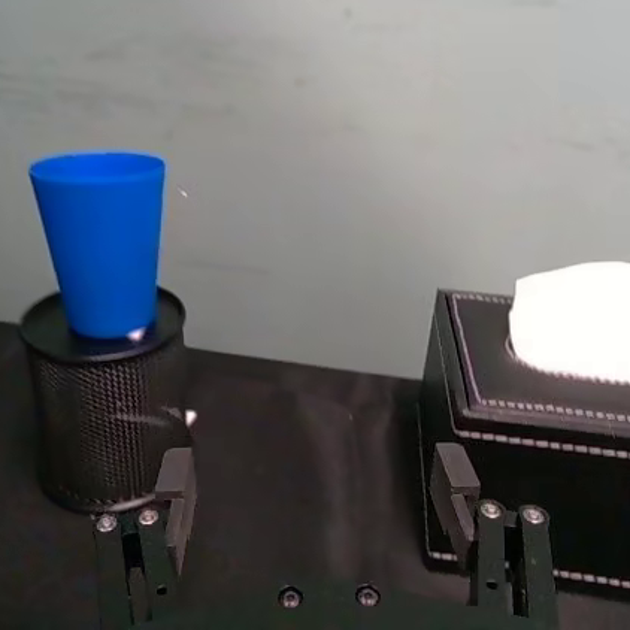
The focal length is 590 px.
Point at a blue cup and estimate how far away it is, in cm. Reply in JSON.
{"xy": [97, 197], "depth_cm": 25.2}
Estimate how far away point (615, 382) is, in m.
0.273
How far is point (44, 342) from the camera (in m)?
0.278
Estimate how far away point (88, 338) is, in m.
0.288
